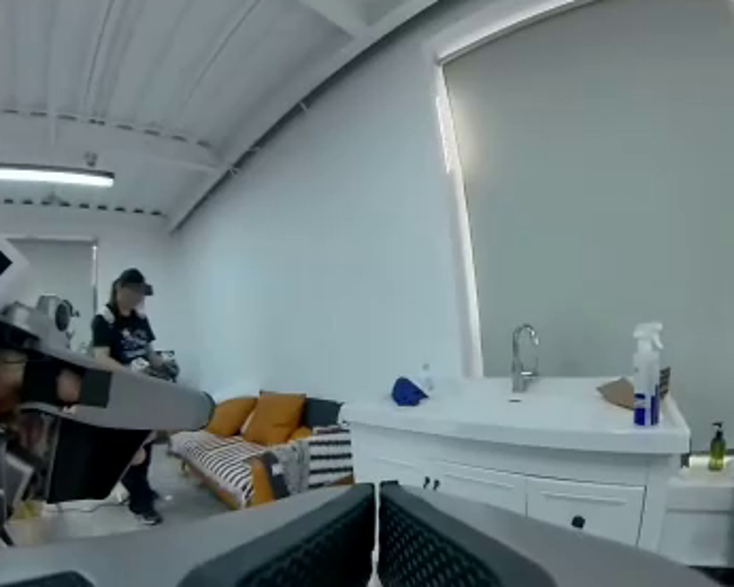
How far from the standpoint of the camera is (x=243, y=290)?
2.77m

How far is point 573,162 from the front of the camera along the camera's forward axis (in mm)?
1203

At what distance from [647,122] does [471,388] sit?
1.36 metres

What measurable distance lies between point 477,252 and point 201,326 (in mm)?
3224

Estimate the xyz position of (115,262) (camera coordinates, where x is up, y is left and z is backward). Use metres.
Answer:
(0.468, 3.291, -3.616)

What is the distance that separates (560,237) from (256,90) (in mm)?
2384

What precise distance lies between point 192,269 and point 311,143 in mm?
2491

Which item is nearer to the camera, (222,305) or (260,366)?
(260,366)

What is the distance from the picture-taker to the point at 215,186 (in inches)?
132.79

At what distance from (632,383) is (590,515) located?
0.49 m

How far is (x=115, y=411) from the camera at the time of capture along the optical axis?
135 millimetres

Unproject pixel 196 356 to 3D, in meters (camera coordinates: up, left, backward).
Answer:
(-0.732, 2.079, -3.583)

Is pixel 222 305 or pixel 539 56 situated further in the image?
pixel 222 305

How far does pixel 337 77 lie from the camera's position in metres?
2.05

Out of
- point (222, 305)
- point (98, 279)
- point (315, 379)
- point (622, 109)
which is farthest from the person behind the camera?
point (98, 279)

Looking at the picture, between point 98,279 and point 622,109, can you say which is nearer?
point 622,109

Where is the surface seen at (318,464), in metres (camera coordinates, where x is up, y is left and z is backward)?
(-0.795, 0.235, -1.351)

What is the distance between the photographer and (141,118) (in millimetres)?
2235

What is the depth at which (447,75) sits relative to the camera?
1.65 m

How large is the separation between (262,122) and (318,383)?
208.7 centimetres

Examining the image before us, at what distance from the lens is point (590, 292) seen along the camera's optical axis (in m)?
1.14

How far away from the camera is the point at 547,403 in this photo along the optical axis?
0.96 meters

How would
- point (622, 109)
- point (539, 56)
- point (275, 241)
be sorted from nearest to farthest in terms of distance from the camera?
point (622, 109), point (539, 56), point (275, 241)
